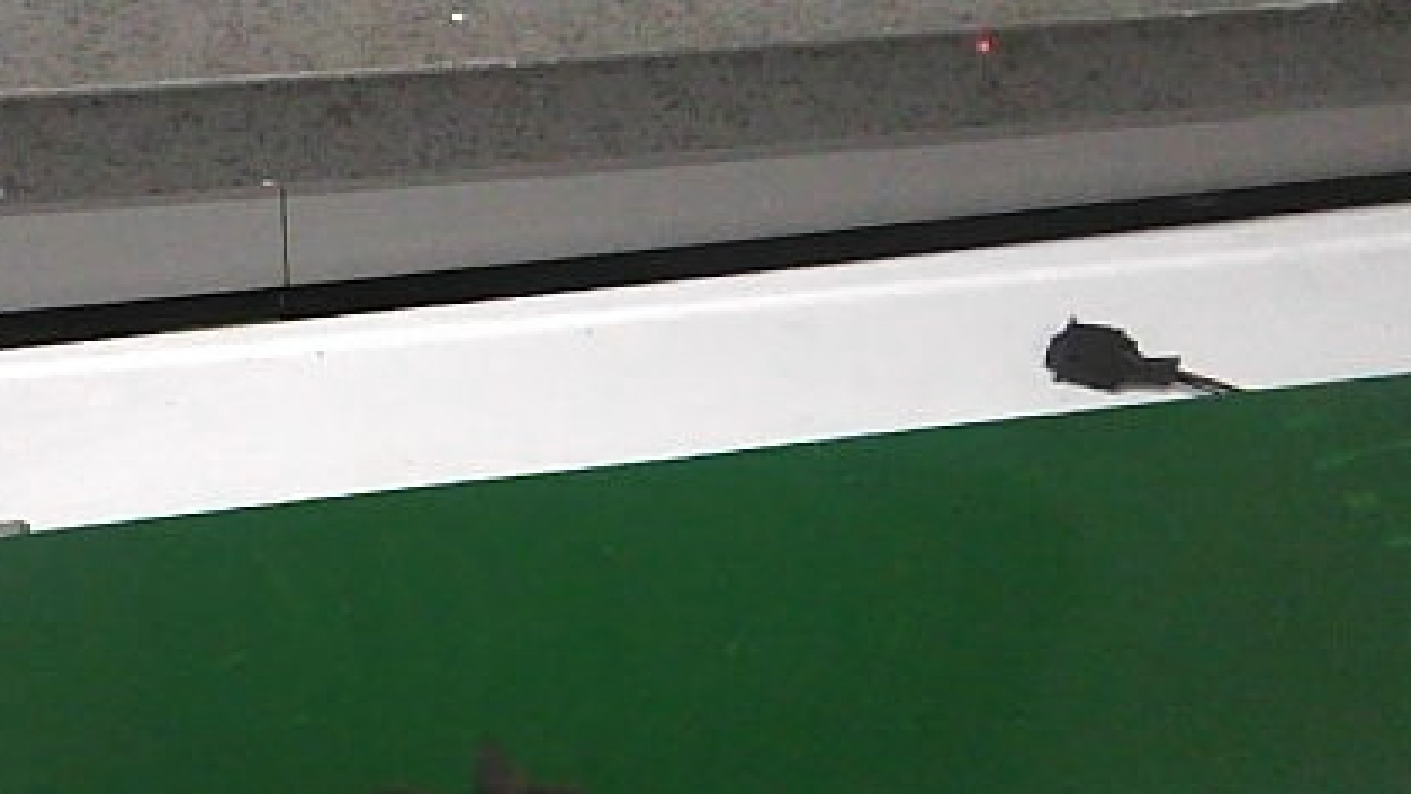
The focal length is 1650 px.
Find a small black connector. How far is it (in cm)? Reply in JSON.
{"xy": [1088, 356], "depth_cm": 56.7}
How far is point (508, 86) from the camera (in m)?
0.535
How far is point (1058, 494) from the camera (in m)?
0.424
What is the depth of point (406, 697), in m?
0.371
